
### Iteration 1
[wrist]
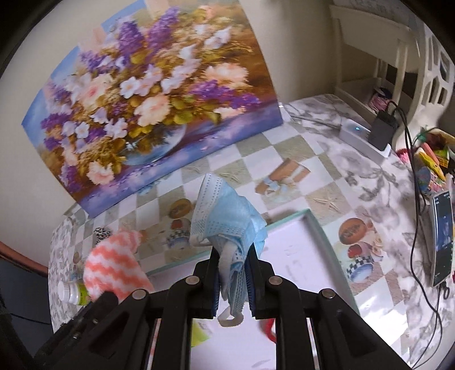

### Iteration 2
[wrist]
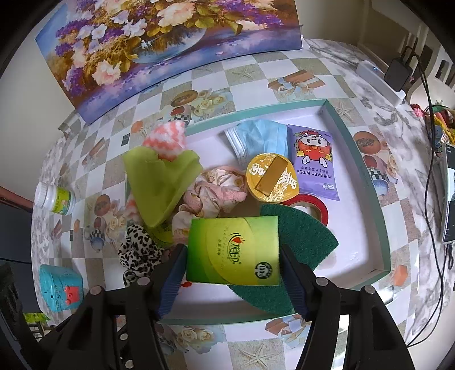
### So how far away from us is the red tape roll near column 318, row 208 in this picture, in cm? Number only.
16.4

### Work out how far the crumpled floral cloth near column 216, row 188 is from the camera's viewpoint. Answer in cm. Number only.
17.9

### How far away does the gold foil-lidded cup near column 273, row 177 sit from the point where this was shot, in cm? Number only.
15.6

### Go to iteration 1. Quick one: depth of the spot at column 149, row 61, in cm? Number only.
21.9

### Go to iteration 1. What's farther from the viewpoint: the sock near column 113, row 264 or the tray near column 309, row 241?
tray

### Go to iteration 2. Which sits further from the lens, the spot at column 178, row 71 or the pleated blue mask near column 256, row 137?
spot at column 178, row 71

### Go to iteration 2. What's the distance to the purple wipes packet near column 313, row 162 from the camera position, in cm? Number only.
17.5

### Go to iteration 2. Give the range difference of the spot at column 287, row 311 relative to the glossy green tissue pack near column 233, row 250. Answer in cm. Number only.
2.7

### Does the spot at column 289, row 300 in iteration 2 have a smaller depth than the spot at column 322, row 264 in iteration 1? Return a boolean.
True

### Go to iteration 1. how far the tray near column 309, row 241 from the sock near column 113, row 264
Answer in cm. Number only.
25.1

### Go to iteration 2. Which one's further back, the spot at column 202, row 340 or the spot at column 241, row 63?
spot at column 241, row 63

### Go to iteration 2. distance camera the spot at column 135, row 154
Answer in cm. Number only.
17.8

